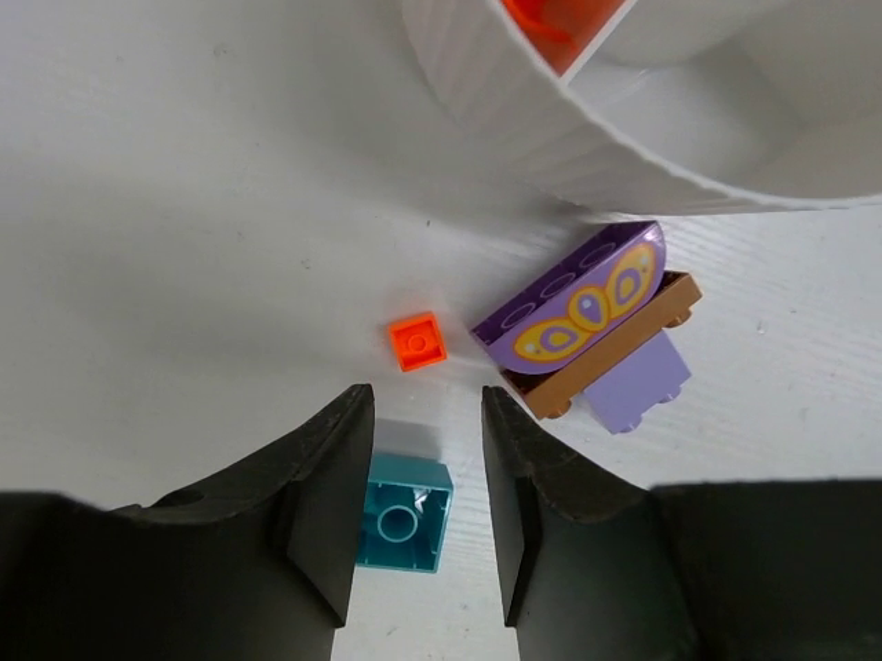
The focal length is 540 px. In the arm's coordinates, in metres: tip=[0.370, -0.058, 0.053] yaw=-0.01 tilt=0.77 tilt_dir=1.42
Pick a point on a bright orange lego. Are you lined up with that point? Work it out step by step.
Bright orange lego: pixel (418, 343)
Going straight down, the gripper lands at: (414, 373)
Offset right in the picture ≈ 0.001 m
Offset up in the picture ≈ 0.010 m
Picture right, in the arm's axes = (cos(yaw), sin(yaw)) = (cos(-0.01), sin(-0.01)) = (1.000, -0.010)
Picture up, in the arm's axes = (-sin(yaw), cos(yaw)) = (0.010, 1.000)
Move = offset right × picture right + offset up × picture up = 0.001 × (1.000, -0.010) + 0.010 × (0.010, 1.000) = (0.001, 0.010) m
Goal = tip + move = (0.370, -0.058) + (0.001, 0.010) = (0.371, -0.048) m
Length of the move = √(0.001² + 0.010²) = 0.010 m
Lined up (within 0.02 m)? 0.010 < 0.02, so yes
